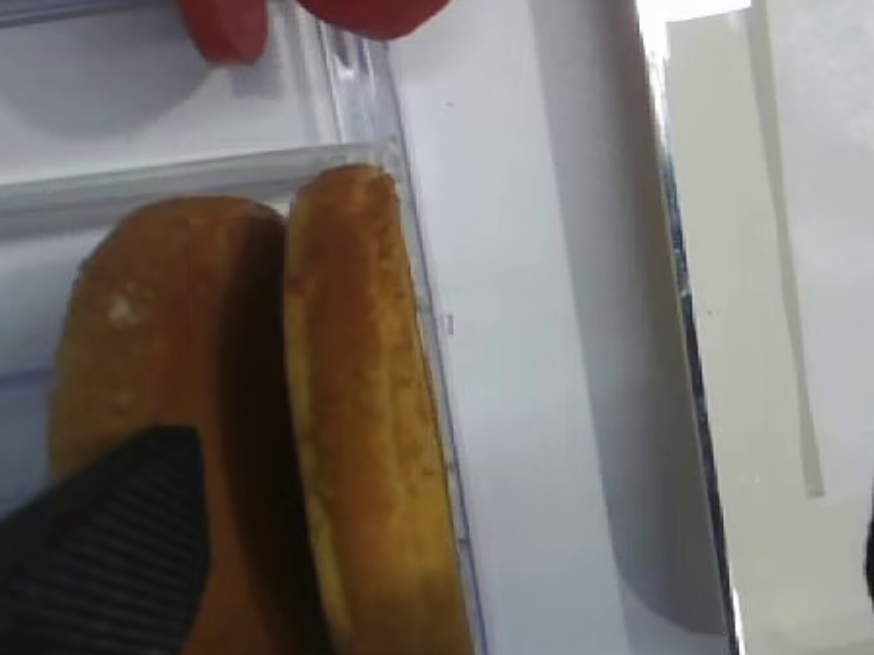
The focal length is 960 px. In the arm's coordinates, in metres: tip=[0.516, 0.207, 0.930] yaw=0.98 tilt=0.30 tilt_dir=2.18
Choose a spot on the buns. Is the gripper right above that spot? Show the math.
Buns: pixel (368, 476)
Going straight down, the gripper lands at: (486, 344)
Offset right in the image ~ -0.022 m
Offset up in the image ~ 0.003 m
Image right, in the arm's axes = (cos(yaw), sin(yaw)) = (cos(0.98), sin(0.98)) = (0.557, 0.830)
Image up, in the arm's axes = (-sin(yaw), cos(yaw)) = (-0.830, 0.557)
Move = offset right * image right + offset up * image up = -0.022 * (0.557, 0.830) + 0.003 * (-0.830, 0.557) = (-0.015, -0.017) m
Goal = tip + move = (0.516, 0.207) + (-0.015, -0.017) = (0.501, 0.190) m
Length of the move = sqrt((-0.015)**2 + (-0.017)**2) = 0.023 m
Lined up (within 0.02 m)? 0.023 >= 0.02, so no
